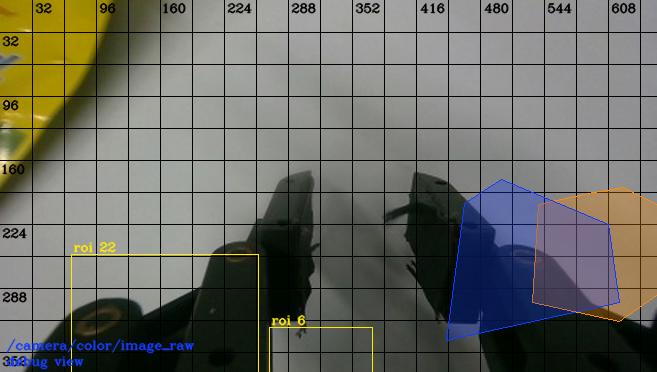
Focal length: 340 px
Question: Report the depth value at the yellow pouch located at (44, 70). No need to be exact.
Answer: 13 centimetres, roughly.

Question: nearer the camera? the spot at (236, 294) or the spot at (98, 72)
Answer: It looks like the spot at (236, 294) is nearer.

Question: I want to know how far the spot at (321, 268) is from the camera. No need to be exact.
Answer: I'd estimate 12 centimetres.

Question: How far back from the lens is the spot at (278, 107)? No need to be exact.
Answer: Maybe 14 centimetres.

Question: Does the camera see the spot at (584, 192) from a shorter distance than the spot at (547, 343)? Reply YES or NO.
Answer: NO

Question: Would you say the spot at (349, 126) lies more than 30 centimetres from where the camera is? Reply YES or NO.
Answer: NO

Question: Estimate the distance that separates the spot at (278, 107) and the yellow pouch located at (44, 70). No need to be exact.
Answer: 9 centimetres or so.

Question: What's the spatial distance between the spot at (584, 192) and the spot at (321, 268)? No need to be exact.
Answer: Looks like 10 centimetres.

